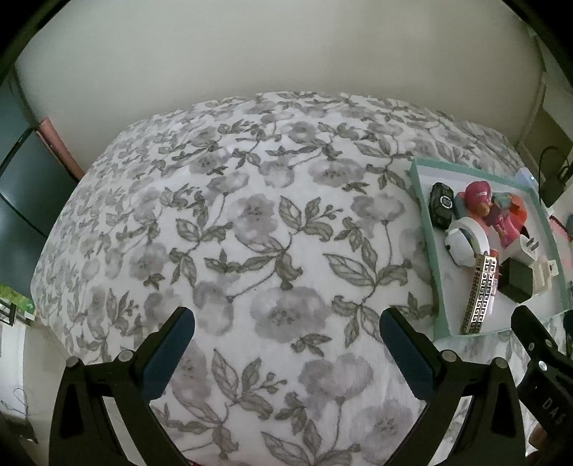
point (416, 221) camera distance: 24 cm.
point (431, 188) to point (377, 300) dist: 18 cm.
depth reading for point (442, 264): 20 cm.
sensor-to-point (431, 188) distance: 25 cm.
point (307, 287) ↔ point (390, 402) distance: 15 cm.
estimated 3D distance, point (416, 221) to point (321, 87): 43 cm.
